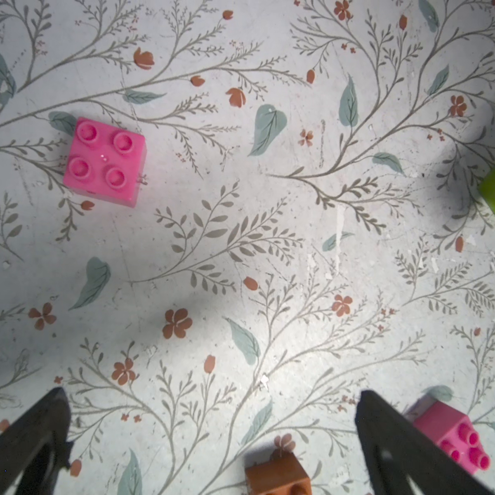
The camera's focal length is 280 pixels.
**If a vertical line swept across the image from left to right, which would it hit last: the orange brick seen at (277, 474) or the pink brick seen at (451, 437)?**
The pink brick

**If the pink brick seen at (451, 437) were knocked directly away from the orange brick seen at (277, 474), would it slide toward the right or left edge of the picture?**
Right

